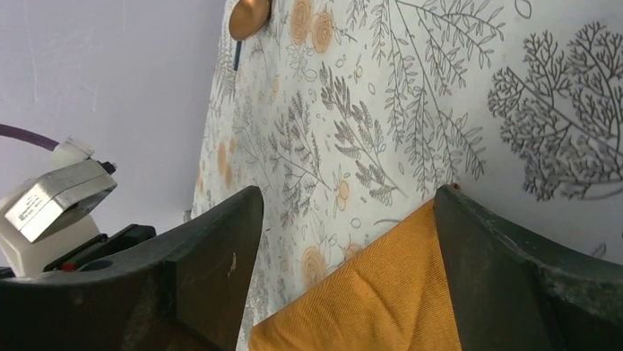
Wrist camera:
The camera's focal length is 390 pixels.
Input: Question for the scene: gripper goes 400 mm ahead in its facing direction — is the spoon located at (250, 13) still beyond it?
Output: no
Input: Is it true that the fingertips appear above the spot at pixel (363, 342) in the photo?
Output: yes
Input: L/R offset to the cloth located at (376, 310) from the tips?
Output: 1.4 cm right
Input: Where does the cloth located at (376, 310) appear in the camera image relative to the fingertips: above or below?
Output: below
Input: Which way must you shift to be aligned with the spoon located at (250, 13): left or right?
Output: left
